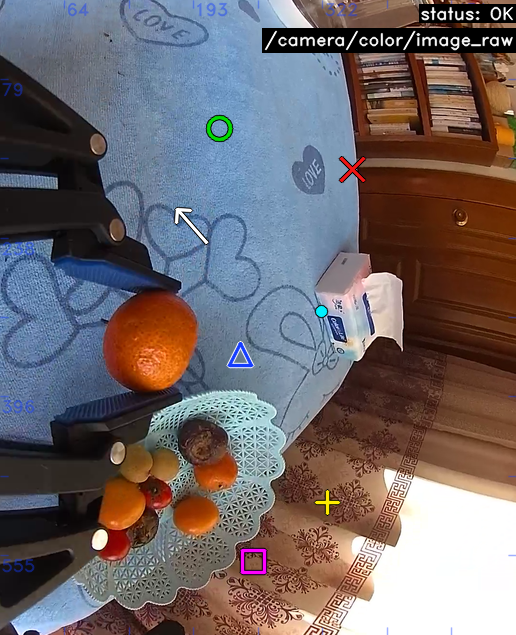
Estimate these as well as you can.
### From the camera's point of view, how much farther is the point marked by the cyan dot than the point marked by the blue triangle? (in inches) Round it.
4 inches

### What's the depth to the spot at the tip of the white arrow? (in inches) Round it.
8 inches

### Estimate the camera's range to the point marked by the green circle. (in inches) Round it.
8 inches

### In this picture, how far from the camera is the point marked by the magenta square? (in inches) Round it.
18 inches

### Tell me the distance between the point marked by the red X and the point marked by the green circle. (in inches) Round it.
11 inches

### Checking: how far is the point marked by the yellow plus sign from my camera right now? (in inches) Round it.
27 inches

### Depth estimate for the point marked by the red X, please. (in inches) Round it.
16 inches

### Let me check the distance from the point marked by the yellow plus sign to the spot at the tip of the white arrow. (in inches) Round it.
32 inches

